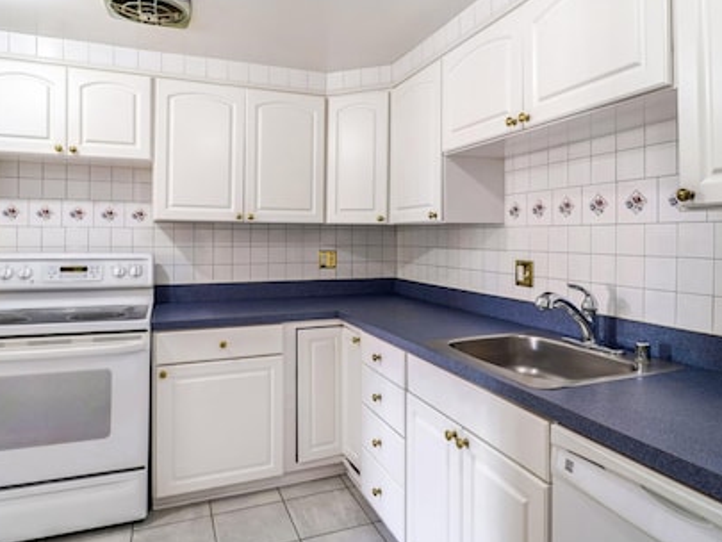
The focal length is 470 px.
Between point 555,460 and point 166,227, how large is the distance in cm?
224

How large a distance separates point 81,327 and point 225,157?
1.03 meters

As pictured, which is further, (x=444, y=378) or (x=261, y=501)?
(x=261, y=501)

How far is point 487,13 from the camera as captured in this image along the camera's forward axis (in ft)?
5.64

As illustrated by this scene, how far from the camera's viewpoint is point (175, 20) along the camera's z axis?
192 cm

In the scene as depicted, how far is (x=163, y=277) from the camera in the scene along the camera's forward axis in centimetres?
260

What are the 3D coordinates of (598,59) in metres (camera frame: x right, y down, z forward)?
(0.64, -0.57, 1.23)

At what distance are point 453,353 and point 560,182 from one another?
0.81 meters

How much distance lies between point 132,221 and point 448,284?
1.73 m

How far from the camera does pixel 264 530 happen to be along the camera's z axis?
6.86 feet

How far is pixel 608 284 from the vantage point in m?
1.61

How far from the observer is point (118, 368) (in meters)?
2.02

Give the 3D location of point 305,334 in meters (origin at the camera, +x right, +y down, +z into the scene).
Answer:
(-0.27, 0.30, 2.35)

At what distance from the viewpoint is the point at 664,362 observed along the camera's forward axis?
144 centimetres

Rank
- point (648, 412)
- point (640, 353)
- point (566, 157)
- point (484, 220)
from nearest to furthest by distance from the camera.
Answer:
point (648, 412) → point (640, 353) → point (566, 157) → point (484, 220)

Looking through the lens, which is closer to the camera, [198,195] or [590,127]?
[590,127]

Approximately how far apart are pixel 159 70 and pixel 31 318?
4.28 ft

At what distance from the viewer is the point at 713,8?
0.96m

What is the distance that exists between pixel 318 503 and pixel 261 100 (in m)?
2.02

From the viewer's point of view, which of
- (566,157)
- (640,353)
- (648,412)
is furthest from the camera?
(566,157)

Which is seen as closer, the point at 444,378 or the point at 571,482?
the point at 571,482

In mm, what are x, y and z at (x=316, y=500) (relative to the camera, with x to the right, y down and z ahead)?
(-209, 1065, 2322)

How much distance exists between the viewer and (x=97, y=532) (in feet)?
6.79
